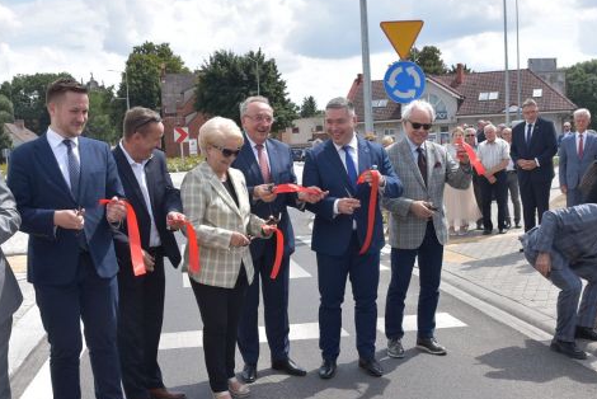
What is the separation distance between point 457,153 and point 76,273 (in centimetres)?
352

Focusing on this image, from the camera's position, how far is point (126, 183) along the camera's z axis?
506cm

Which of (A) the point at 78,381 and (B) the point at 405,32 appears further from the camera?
(B) the point at 405,32

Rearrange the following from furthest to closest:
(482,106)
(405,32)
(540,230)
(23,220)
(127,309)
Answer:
(482,106), (405,32), (540,230), (127,309), (23,220)

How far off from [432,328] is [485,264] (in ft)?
13.8

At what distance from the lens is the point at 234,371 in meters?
5.96

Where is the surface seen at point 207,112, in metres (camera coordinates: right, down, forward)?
(-8.80, -8.41, 76.58)

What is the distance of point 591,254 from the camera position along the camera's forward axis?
21.7 ft

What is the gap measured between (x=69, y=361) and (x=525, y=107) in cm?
886

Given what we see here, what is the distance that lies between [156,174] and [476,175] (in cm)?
983

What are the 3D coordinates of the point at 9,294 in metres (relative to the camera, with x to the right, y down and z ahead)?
(-1.60, 0.52, 4.31)

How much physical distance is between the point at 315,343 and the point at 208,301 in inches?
84.8

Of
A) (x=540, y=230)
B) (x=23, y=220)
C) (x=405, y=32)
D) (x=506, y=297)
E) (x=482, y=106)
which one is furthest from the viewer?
(x=482, y=106)

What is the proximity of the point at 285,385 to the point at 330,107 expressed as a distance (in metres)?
2.10

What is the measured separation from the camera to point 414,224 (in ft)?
21.1

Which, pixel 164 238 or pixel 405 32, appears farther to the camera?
pixel 405 32

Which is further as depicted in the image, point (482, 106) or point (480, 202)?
point (482, 106)

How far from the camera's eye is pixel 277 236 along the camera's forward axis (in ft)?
18.6

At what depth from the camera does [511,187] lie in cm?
1467

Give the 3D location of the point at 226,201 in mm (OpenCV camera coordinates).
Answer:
(-469, 13, 5148)

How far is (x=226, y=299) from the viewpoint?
5.22 meters

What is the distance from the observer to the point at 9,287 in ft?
14.2

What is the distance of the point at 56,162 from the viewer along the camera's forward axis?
14.7ft
